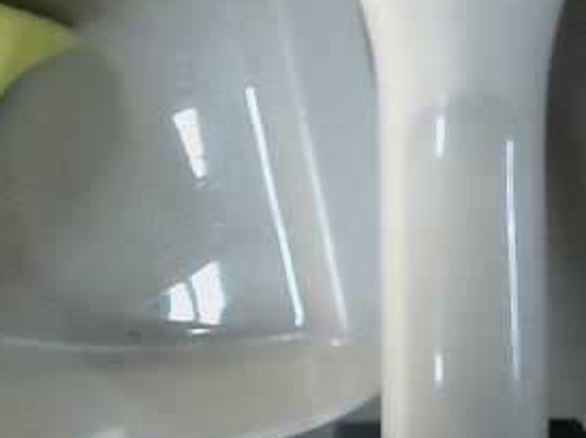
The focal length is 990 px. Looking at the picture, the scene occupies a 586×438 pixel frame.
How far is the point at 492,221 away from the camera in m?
0.14

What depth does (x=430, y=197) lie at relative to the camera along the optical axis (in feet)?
0.45

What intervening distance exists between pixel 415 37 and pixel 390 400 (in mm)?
52

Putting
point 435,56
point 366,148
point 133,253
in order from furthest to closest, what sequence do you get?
point 133,253 > point 366,148 > point 435,56

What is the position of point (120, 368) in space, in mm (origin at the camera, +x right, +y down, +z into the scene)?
(-43, 37, 261)

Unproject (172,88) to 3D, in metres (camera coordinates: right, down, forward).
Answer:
(-0.029, -0.032, 0.243)

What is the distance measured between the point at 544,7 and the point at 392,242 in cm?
4.0

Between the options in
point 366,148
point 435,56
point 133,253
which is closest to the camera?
point 435,56

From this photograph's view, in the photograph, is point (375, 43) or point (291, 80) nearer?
point (375, 43)

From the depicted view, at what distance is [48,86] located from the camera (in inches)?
9.76

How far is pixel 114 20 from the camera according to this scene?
0.24 m

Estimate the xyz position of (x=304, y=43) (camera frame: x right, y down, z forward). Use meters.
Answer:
(0.003, -0.042, 0.234)

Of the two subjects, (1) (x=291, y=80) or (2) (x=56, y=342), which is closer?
(1) (x=291, y=80)

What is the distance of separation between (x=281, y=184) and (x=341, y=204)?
0.050 ft

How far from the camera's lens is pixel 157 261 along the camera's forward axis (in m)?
0.25

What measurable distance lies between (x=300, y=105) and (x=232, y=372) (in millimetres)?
68

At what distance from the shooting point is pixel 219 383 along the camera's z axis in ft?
0.82

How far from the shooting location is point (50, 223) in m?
0.26

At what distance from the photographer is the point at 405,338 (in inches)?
5.56

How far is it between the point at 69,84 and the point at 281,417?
3.76 inches

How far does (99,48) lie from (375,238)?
3.23 inches

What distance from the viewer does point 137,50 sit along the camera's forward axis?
0.799ft

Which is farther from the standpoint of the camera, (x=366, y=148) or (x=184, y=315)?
(x=184, y=315)
